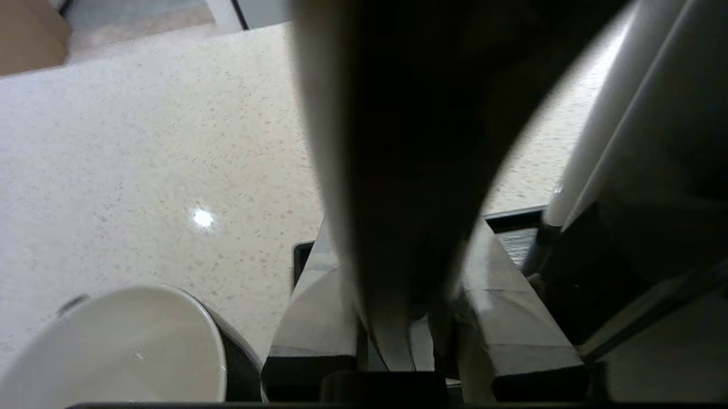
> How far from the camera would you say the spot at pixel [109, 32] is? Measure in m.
Depth: 1.853 metres.
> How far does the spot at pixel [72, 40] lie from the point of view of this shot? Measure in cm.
Roughly 189.1 centimetres.
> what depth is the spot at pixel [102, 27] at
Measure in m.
Roughly 1.878 metres.
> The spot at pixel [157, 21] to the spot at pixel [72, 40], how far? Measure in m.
About 0.480 metres.
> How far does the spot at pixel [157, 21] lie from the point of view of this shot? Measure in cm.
It's 183.7 centimetres away.
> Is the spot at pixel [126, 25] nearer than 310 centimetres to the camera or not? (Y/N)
Y.
